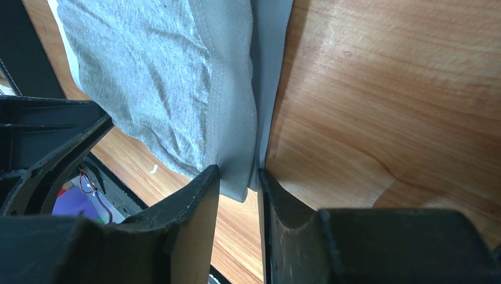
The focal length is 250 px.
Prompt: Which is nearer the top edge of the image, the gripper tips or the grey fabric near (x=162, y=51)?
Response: The grey fabric near (x=162, y=51).

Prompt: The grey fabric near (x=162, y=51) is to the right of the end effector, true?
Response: Nope.

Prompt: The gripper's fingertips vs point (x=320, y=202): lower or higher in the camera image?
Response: Higher.

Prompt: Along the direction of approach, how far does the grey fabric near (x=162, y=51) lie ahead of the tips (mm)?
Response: 53 mm.

